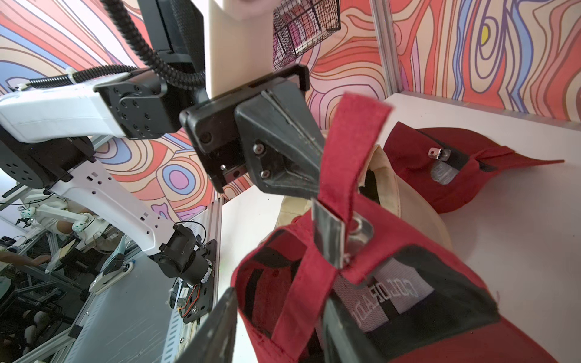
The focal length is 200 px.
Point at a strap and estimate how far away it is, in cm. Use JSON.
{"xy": [354, 142], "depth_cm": 6.4}
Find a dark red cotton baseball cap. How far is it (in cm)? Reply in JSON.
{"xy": [446, 160], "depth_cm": 37.1}
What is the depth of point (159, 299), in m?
0.541
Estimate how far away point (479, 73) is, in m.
0.462
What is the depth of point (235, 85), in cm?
14.2
